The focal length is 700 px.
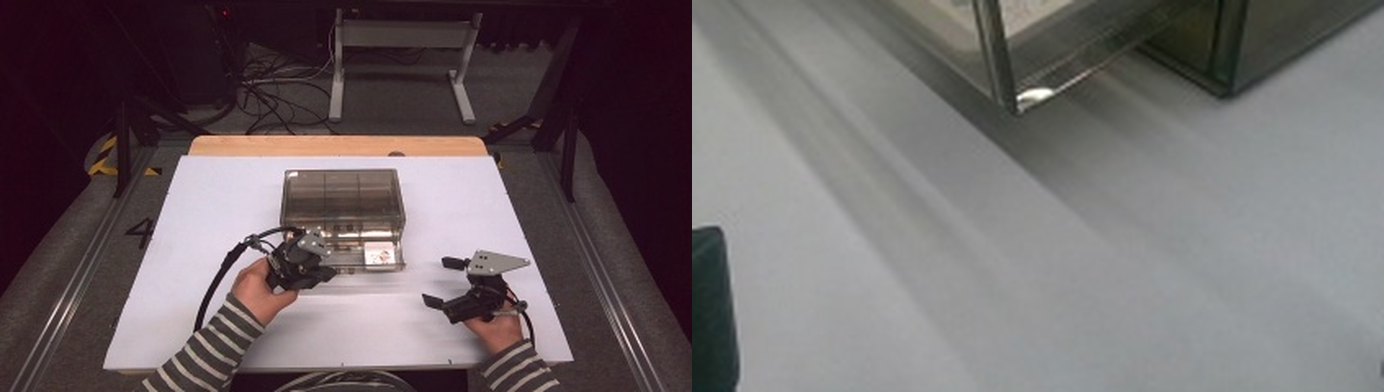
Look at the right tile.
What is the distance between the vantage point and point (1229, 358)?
5.42 inches

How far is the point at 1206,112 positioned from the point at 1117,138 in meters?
0.026

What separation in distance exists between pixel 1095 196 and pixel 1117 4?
0.046 metres

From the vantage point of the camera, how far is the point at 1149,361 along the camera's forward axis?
0.137m

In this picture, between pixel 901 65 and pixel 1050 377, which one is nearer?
pixel 1050 377

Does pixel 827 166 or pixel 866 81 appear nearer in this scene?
pixel 827 166

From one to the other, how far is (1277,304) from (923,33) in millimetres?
97

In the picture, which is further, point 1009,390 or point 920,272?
point 920,272

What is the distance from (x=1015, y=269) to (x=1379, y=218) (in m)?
0.083

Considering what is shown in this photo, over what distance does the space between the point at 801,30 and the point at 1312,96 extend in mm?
160

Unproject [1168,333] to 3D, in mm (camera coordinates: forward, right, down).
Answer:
(142, 26, 28)

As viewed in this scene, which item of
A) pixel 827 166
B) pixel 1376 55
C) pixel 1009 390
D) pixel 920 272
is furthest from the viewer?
pixel 1376 55

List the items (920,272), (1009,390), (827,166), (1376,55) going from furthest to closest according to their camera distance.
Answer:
(1376,55) → (827,166) → (920,272) → (1009,390)

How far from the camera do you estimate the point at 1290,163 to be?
17.5cm

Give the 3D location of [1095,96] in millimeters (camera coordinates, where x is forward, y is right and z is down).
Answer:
(196, 16, -28)

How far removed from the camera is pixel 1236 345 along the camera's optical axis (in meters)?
0.140

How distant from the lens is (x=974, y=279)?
153mm

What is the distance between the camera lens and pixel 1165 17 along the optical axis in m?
0.159

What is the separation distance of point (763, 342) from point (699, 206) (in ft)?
0.166

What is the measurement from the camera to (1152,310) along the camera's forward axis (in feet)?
0.479

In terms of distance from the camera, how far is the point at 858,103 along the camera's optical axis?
199 mm

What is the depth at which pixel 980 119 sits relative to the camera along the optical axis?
0.191m

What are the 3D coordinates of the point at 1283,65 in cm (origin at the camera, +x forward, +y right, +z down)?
(20.3, 6.9, -3.7)
